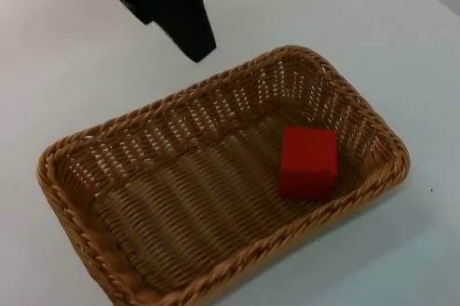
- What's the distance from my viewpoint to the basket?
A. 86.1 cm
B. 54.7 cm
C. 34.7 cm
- B
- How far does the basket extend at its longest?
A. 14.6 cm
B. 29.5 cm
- B
